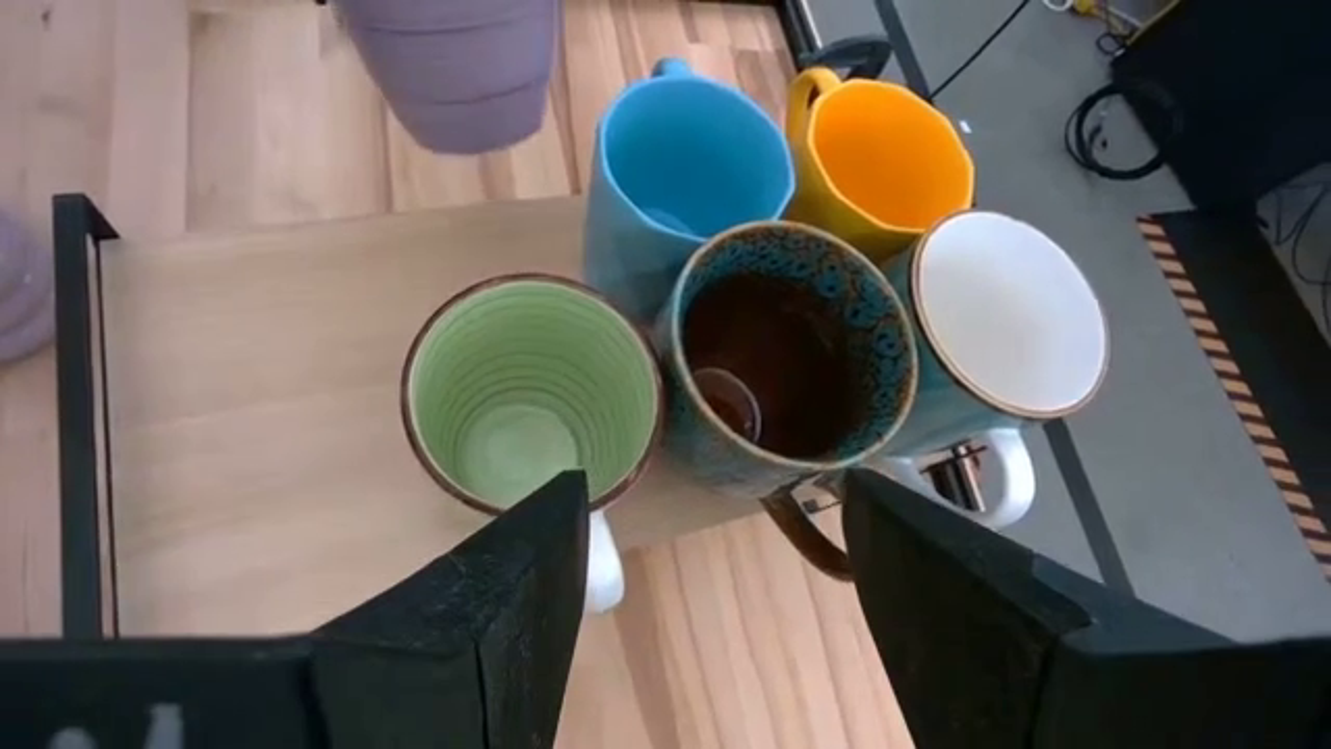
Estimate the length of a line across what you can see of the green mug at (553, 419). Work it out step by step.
Real size ≈ 8.6 cm
Edges: (431, 318), (631, 484)
Size in pixels = √((631 - 431)² + (484 - 318)²) = 260 px
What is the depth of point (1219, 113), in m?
1.964
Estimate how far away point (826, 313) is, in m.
0.293
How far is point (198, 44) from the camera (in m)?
0.515
